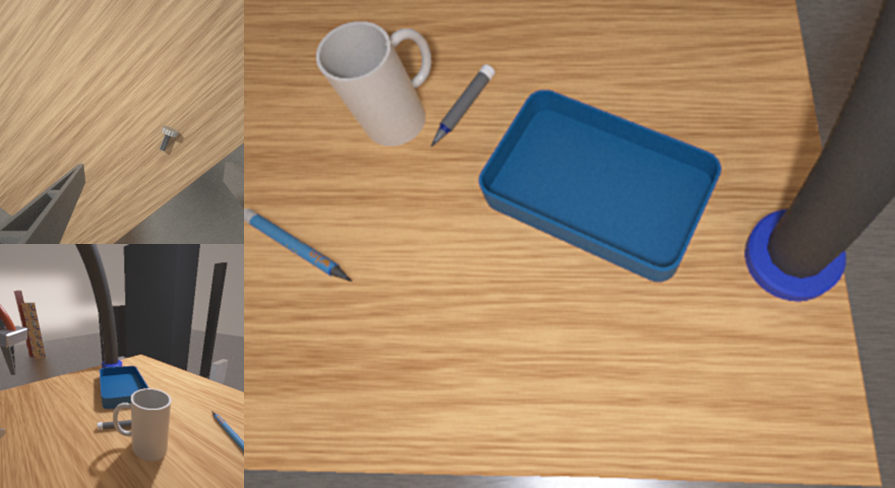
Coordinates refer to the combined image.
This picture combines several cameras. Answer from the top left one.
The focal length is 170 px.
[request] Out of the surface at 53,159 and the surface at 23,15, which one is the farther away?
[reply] the surface at 53,159
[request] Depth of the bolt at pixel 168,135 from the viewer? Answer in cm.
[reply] 20 cm
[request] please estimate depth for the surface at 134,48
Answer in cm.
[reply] 19 cm
